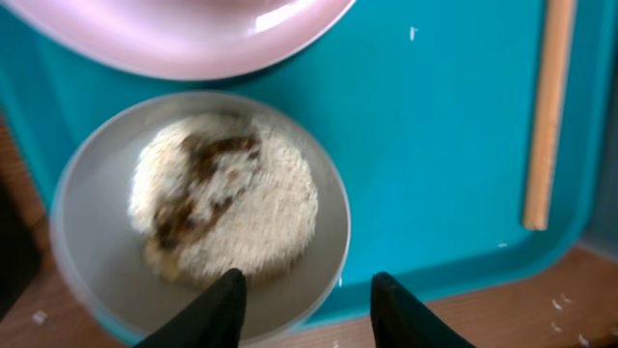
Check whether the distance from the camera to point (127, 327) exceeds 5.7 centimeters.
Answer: yep
